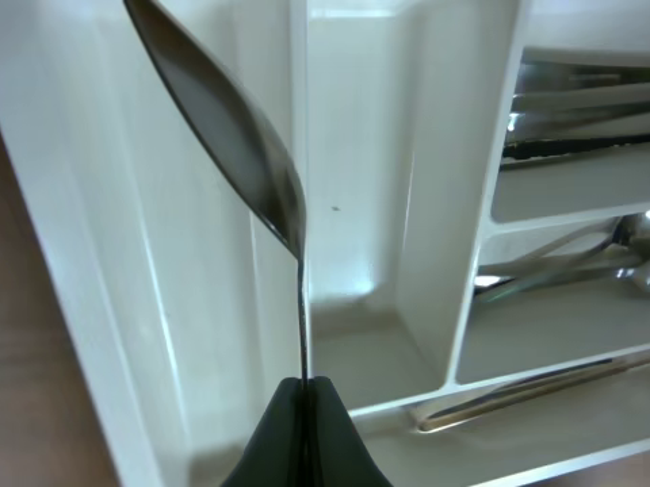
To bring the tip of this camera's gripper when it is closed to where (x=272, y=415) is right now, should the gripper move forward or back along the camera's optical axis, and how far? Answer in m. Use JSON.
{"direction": "back", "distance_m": 0.021}

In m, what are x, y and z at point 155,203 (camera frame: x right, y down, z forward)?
(-0.077, -0.018, 0.198)

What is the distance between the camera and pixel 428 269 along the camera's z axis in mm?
229

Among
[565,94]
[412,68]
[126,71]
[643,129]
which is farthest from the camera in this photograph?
[643,129]

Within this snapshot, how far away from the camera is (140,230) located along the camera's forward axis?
20.1 cm

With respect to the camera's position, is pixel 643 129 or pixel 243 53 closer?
pixel 243 53

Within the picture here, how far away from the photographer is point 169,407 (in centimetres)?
25.4

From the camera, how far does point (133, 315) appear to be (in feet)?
0.69

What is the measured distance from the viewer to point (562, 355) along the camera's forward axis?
10.47 inches

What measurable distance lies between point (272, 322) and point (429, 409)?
13.8cm

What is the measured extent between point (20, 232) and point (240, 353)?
0.415 feet

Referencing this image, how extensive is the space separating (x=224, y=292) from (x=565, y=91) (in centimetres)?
20.1

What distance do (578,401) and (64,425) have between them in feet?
1.20

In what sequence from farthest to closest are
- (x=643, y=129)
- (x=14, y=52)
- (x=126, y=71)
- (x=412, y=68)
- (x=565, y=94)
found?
(x=643, y=129)
(x=565, y=94)
(x=412, y=68)
(x=126, y=71)
(x=14, y=52)

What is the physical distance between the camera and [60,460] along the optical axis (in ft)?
0.83

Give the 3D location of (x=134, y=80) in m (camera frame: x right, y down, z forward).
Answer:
(-0.076, -0.065, 0.172)

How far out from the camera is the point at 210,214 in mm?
207

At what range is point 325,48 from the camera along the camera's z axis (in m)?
0.19

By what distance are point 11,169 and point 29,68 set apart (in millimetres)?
69

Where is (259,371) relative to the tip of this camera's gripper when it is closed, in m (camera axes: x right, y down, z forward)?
(-0.035, 0.043, 0.166)

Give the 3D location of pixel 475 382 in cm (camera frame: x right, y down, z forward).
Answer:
(8.5, 7.8, 24.9)

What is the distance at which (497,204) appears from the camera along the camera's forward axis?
210mm

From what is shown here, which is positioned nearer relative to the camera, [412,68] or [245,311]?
[412,68]

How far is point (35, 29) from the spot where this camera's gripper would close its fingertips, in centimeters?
12.7

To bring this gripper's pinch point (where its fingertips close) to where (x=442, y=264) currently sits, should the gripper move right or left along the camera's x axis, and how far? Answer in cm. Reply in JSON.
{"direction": "right", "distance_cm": 6.2}

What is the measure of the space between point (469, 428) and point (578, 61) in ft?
0.83

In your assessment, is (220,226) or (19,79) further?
(220,226)
